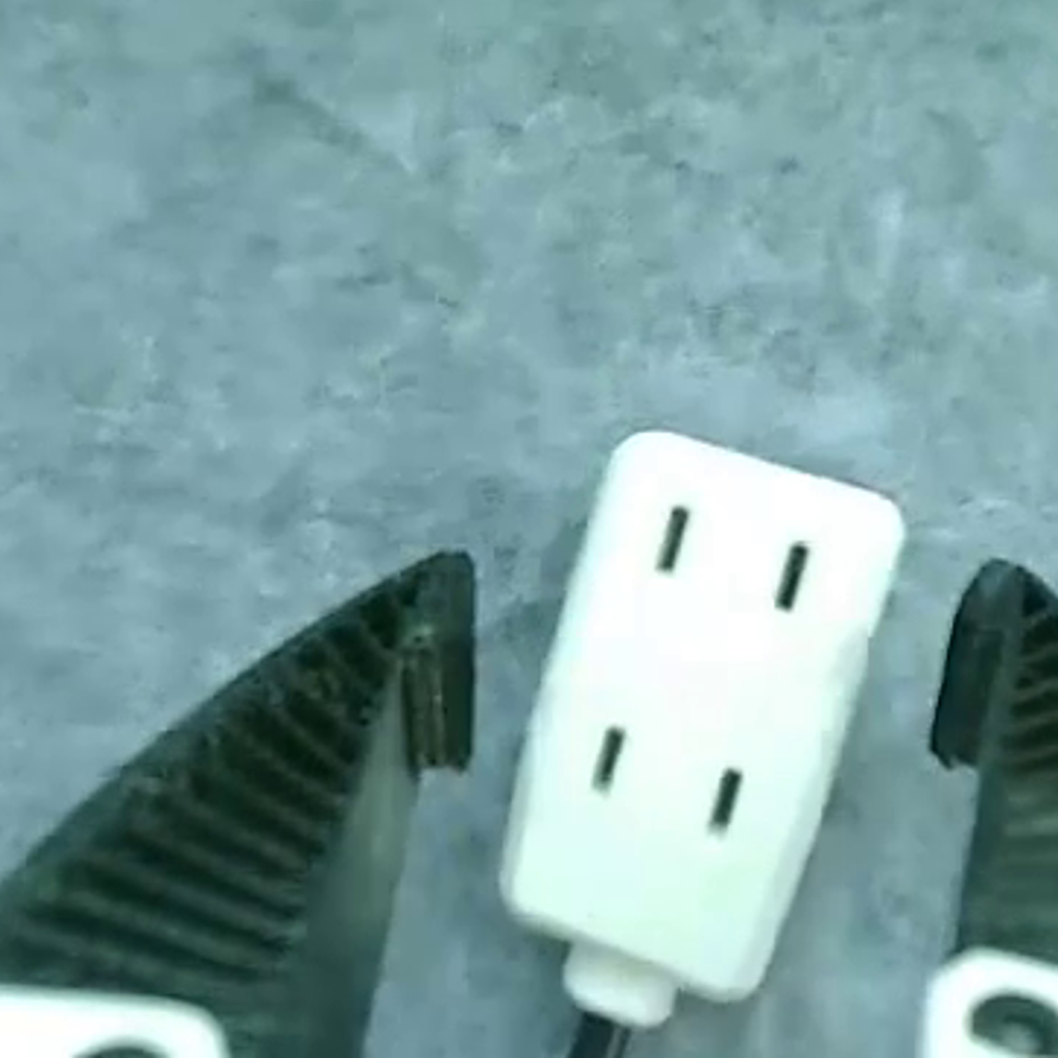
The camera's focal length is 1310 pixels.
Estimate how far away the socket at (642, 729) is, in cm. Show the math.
Actual size ≈ 2.9 cm
Edges: (537, 699), (829, 785)
Apparent size = √((829 - 537)² + (785 - 699)²) = 304 px
Distance from the camera = focal length · actual size / apparent size = 1310 · 2.9 / 304 = 12.5 cm
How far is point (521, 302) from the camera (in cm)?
15.6
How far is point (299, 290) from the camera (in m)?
0.16
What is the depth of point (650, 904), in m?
0.12
